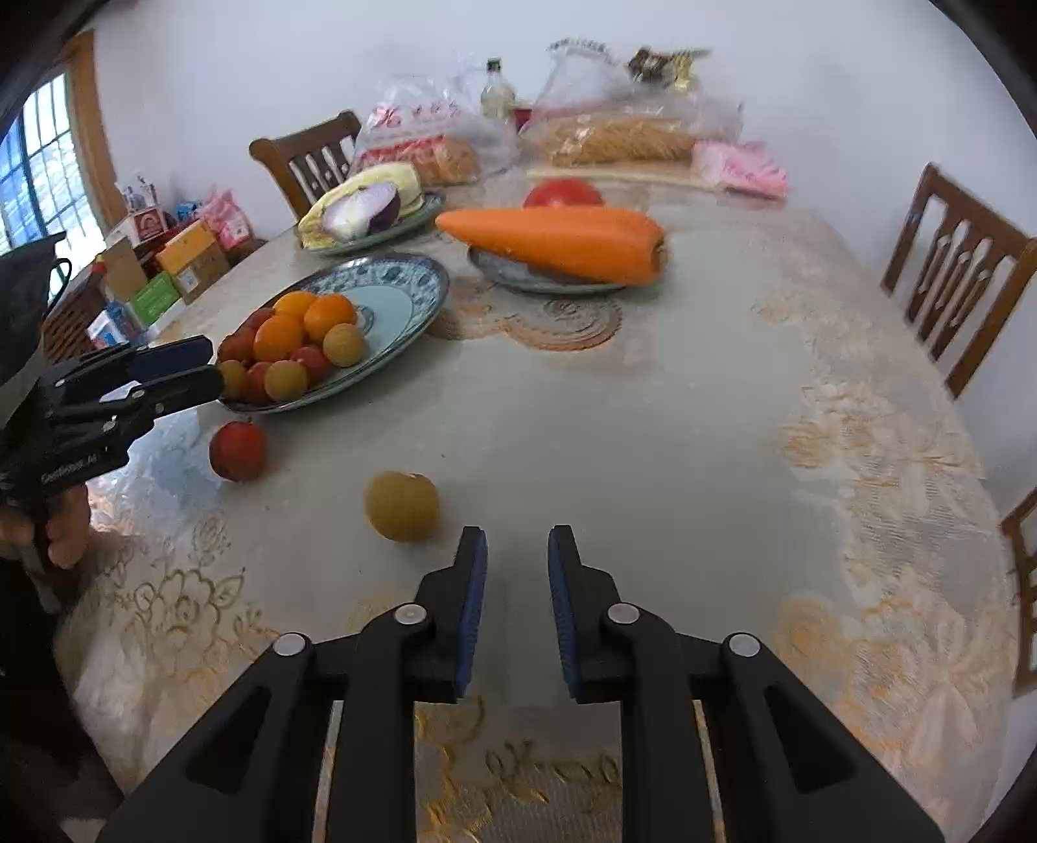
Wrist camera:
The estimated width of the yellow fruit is 2.8 cm.
